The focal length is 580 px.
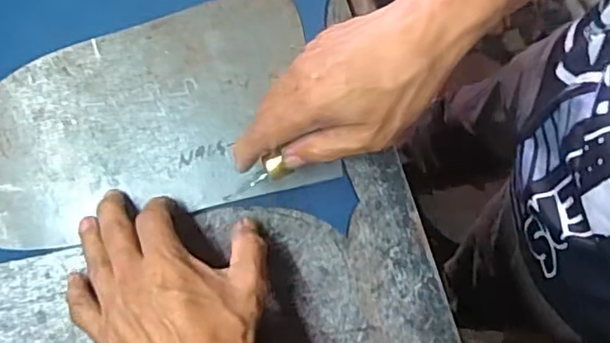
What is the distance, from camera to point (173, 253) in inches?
13.75

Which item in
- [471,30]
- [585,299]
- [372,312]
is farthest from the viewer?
[585,299]

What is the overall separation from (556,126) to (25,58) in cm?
43.8

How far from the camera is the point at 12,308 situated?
40.4 cm

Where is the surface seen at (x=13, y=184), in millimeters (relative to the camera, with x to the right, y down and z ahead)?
(-205, 9, 419)

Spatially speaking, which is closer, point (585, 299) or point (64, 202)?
point (64, 202)

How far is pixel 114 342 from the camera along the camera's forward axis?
0.343 meters

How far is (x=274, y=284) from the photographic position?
40.5cm

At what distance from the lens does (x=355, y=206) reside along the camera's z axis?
415 millimetres

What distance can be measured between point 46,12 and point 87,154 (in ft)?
0.386

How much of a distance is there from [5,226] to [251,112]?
186mm

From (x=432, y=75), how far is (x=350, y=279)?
0.162 meters

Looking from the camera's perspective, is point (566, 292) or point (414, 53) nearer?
point (414, 53)

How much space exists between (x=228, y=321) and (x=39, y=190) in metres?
0.183

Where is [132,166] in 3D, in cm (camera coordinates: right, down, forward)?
(-12.3, -0.4, 42.2)

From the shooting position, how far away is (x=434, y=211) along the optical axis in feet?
4.236

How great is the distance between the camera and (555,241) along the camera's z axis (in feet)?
1.637

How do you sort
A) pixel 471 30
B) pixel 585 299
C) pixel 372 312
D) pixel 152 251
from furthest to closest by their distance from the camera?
pixel 585 299 → pixel 372 312 → pixel 152 251 → pixel 471 30

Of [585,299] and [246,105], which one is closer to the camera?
[246,105]

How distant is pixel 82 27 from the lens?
44.3 centimetres

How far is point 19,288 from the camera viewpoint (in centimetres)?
40.7

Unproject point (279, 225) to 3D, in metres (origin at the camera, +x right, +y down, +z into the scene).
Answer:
(-0.018, 0.038, 0.415)

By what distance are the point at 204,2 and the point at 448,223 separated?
3.210 feet
